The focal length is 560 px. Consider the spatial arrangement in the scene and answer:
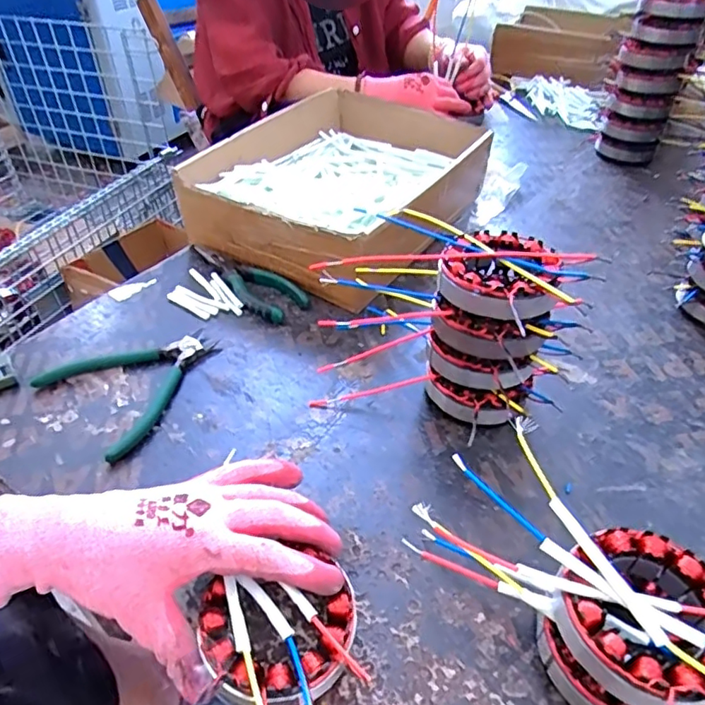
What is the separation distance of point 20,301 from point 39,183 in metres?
0.857

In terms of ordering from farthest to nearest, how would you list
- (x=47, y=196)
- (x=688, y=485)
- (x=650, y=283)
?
(x=47, y=196) → (x=650, y=283) → (x=688, y=485)

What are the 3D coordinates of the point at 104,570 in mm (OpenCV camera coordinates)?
(-125, 110, 284)

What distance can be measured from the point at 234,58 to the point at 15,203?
114.2 cm

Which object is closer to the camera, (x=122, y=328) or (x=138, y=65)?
(x=122, y=328)

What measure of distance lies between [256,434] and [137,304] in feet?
0.702

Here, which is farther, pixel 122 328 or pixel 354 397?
pixel 122 328

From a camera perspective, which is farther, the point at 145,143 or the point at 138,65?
the point at 145,143

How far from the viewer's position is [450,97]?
87.7cm

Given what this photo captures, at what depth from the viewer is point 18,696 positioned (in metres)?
0.409

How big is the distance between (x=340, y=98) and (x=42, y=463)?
58.2cm

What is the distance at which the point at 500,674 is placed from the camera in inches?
12.54

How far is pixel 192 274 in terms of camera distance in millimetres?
592

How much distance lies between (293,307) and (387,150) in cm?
32.0

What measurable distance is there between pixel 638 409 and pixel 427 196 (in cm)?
28.3

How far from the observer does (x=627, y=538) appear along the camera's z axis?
31.4cm

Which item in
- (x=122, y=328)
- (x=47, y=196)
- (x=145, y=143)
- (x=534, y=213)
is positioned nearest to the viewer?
(x=122, y=328)

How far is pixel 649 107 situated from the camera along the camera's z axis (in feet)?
2.577

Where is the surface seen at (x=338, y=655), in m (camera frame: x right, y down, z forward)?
(-0.007, 0.161, 0.300)

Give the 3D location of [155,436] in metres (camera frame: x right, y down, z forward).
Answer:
(-0.154, 0.066, 0.440)

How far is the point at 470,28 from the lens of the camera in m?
1.254

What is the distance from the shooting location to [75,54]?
4.025ft

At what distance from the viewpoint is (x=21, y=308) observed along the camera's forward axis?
1.054 m
